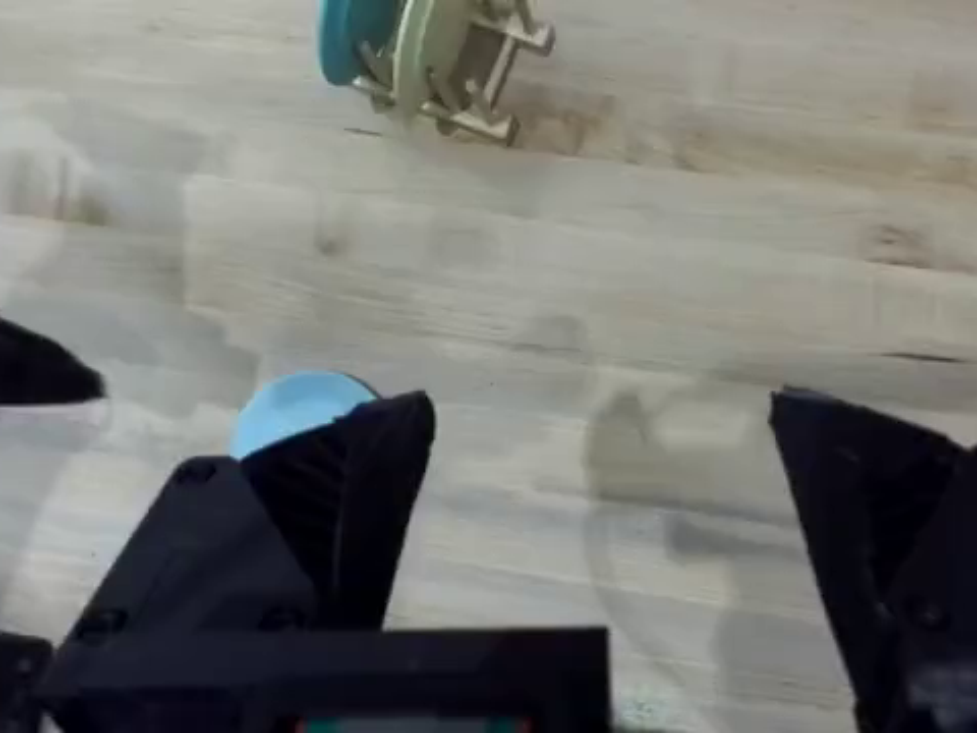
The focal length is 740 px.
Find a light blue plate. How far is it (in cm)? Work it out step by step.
Pixel: (310, 398)
Endpoints: (235, 428), (356, 379)
Span in pixels = √((356 − 235)² + (428 − 379)²) = 131 px
Real span ≈ 9.0 cm
Depth = focal length × real span ÷ span in pixels = 740 × 9.0 ÷ 131 = 50.8 cm
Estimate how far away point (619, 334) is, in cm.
49.9
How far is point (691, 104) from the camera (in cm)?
50.6
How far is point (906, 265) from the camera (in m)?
0.490
